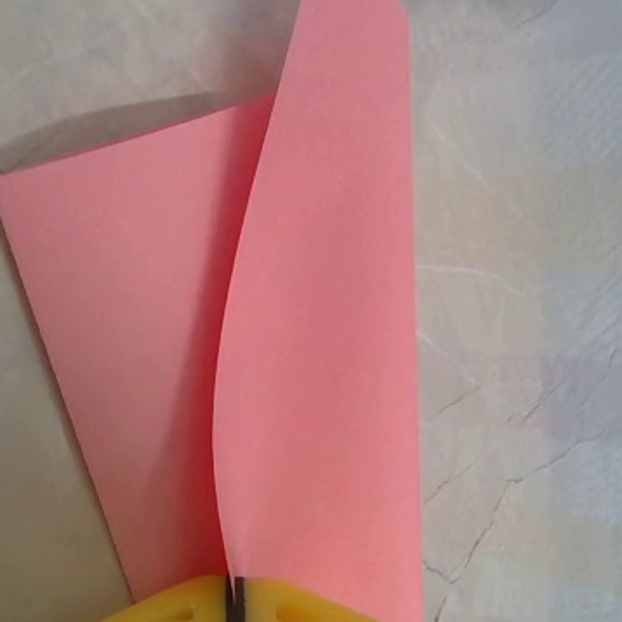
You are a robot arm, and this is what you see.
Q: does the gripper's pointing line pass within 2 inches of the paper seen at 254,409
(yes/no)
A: yes
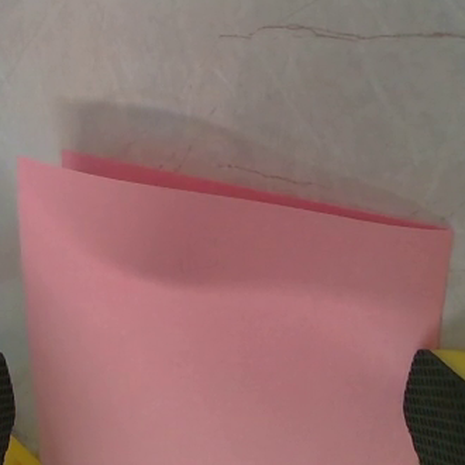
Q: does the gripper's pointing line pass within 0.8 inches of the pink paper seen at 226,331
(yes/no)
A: yes
